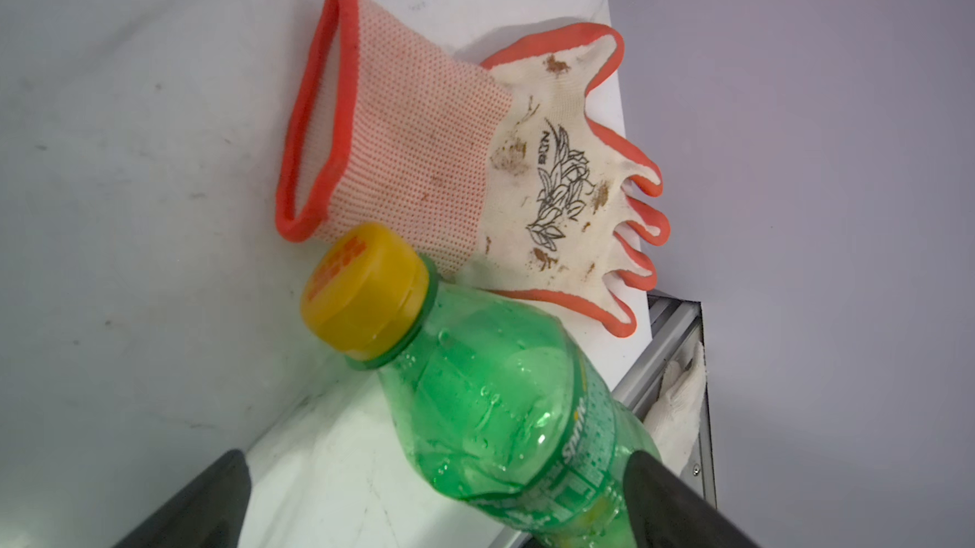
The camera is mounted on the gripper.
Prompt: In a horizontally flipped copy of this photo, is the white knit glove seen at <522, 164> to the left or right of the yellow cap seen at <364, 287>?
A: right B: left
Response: B

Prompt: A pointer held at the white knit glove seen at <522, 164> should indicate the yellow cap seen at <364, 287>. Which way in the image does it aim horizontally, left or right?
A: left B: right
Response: A

